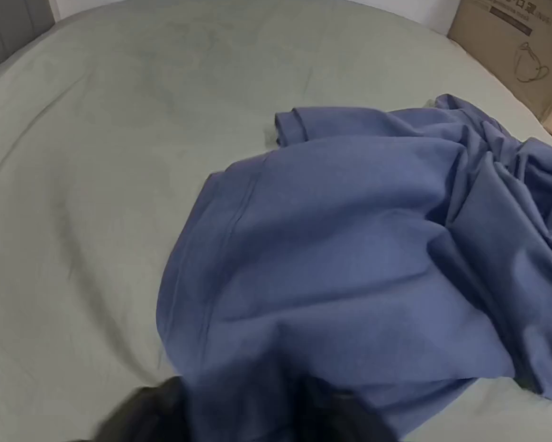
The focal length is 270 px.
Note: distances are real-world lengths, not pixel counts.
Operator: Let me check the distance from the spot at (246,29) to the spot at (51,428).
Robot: 0.474 metres
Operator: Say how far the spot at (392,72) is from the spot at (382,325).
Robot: 0.326 metres
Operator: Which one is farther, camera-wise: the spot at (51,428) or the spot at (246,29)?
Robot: The spot at (246,29)
